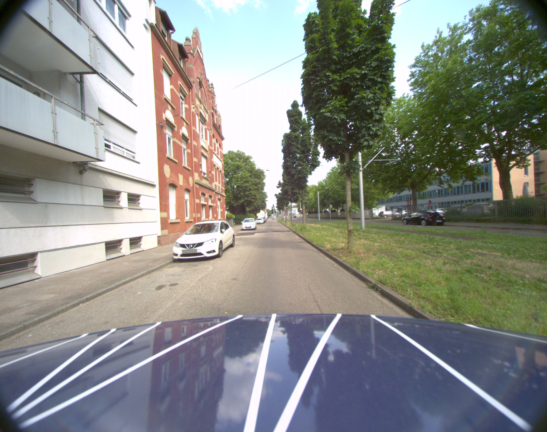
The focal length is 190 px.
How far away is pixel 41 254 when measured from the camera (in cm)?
538

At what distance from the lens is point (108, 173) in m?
7.72

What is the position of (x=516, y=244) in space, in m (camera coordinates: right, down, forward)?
(9.45, 1.03, 7.49)

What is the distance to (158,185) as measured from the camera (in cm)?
1106

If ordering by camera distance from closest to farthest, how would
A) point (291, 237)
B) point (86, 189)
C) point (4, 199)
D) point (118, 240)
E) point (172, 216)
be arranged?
point (4, 199) < point (86, 189) < point (118, 240) < point (172, 216) < point (291, 237)

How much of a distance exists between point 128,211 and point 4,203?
3921 mm

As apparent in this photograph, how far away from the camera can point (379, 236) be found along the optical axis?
474 inches

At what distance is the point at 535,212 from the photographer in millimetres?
14735

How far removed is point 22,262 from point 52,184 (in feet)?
7.45

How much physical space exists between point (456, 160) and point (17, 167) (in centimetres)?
3051

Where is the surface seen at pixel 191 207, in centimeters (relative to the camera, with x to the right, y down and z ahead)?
(-673, -87, 1549)

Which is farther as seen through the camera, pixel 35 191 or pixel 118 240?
pixel 118 240

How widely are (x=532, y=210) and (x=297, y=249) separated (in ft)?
64.6

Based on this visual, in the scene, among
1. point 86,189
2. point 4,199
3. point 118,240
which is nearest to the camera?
point 4,199

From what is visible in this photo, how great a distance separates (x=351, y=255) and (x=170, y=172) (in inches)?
467

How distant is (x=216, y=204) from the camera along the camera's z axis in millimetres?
22431

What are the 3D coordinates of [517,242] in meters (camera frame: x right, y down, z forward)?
(10.04, 1.01, 7.94)

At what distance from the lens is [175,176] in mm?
13119

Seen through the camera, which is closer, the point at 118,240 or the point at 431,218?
the point at 118,240

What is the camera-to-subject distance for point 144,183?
9715mm

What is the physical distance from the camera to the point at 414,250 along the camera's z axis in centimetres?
741

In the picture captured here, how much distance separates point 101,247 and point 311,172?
47.0 feet

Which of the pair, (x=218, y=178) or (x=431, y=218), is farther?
(x=218, y=178)
